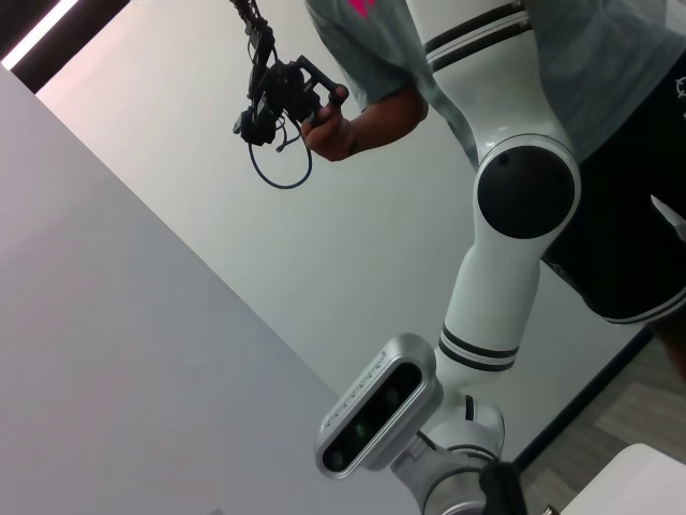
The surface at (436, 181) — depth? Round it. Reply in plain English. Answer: I'd estimate 2.7 metres.
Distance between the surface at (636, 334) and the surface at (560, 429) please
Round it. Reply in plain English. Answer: approx 0.5 metres
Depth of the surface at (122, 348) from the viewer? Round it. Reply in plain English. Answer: The camera is 0.8 metres from the surface at (122, 348).
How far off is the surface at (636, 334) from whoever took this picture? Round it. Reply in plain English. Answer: It's roughly 2.9 metres from the lens.
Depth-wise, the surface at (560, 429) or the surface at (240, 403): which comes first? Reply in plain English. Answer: The surface at (240, 403) is in front.
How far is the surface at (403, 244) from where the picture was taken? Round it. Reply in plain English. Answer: Roughly 2.7 metres from the viewpoint.
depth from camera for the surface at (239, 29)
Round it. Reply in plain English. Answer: 2.7 metres.
